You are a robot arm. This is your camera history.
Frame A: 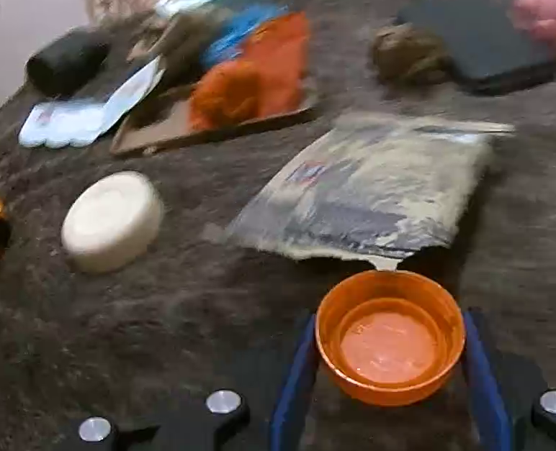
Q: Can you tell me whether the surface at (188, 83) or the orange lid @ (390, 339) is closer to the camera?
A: orange lid @ (390, 339)
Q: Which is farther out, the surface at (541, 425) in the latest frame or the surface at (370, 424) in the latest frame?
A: surface at (370, 424) in the latest frame
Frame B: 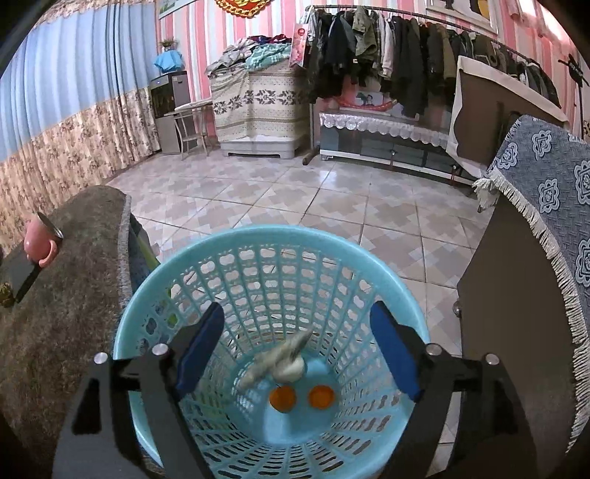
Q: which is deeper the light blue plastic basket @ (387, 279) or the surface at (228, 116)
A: surface at (228, 116)
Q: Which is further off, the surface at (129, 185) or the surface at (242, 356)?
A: surface at (129, 185)
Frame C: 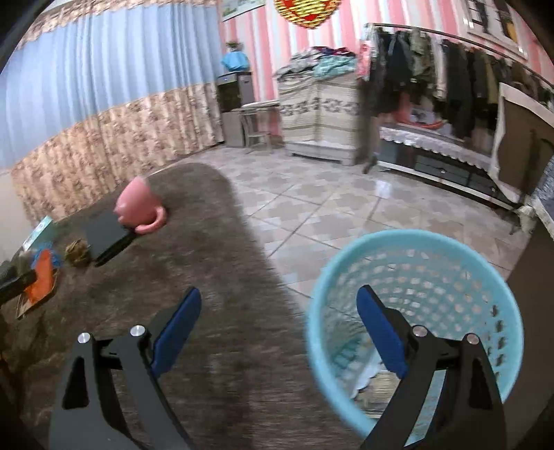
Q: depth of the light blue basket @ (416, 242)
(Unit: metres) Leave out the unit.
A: 0.235
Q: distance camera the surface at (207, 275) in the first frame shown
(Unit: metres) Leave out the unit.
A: 0.200
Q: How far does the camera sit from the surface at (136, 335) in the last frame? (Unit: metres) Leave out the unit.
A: 0.062
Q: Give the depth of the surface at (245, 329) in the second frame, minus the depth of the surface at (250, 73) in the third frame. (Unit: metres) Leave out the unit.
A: -1.916
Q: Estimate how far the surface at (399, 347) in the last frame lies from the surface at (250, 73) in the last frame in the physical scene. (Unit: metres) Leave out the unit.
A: 2.992
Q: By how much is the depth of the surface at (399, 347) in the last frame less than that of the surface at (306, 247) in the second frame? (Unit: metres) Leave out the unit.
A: 0.178
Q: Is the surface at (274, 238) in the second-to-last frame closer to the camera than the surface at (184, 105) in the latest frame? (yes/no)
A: yes
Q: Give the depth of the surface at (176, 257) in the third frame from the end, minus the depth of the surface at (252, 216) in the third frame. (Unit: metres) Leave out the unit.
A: -1.020
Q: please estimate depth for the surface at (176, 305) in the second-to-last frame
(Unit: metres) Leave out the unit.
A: 0.206
